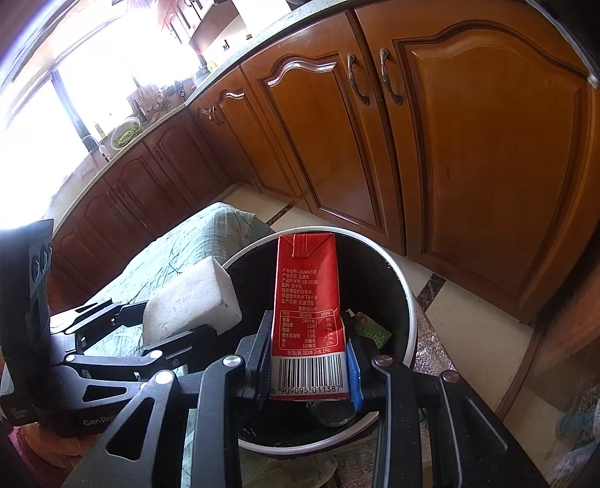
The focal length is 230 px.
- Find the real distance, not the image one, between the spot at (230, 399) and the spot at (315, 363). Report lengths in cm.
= 4.0
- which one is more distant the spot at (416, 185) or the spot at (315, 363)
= spot at (416, 185)
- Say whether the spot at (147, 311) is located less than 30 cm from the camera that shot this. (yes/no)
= yes
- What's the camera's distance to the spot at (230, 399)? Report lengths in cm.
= 6.1
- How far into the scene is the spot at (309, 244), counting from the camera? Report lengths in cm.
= 11.6
